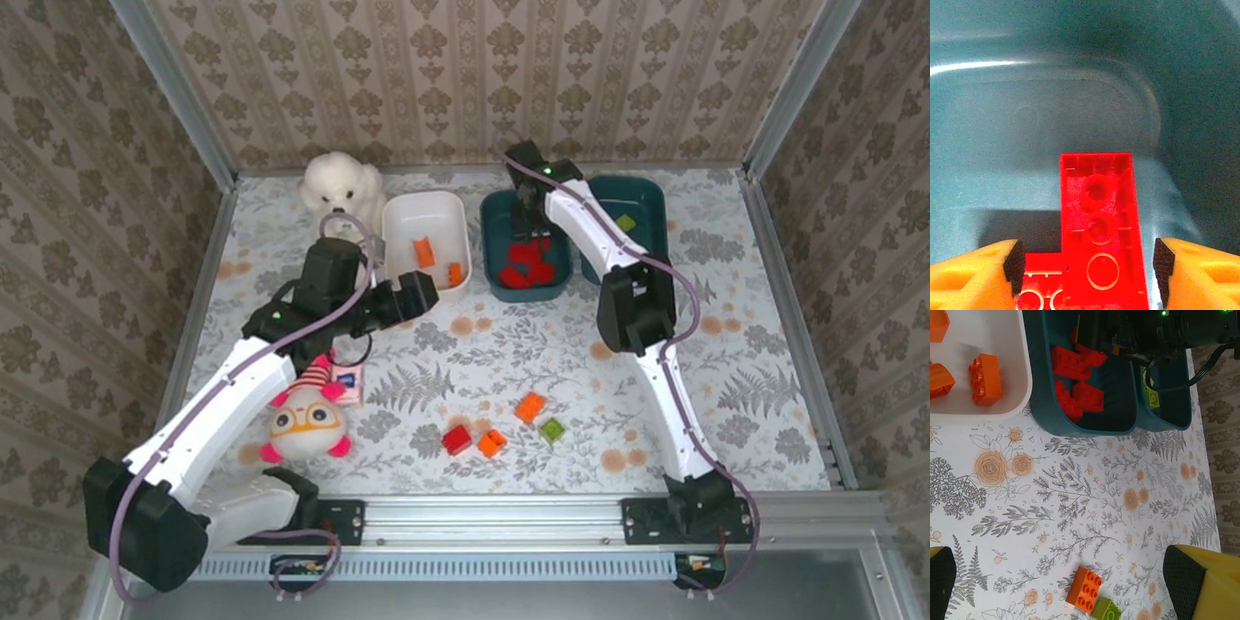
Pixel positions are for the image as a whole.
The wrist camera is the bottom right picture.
For the jaws to point directly at the lime brick at x=1106, y=608, the camera frame direction is down.
Between the white bin at x=1009, y=407 and the orange brick at x=1084, y=587, my fingertips are closest to the white bin.
Ignoring sideways offset, the lime brick at x=1106, y=608 is ahead of the fingertips along the tool axis by 15cm.
The left/right gap between the gripper fingers and the lime brick at x=1106, y=608 measures 7cm to the right.
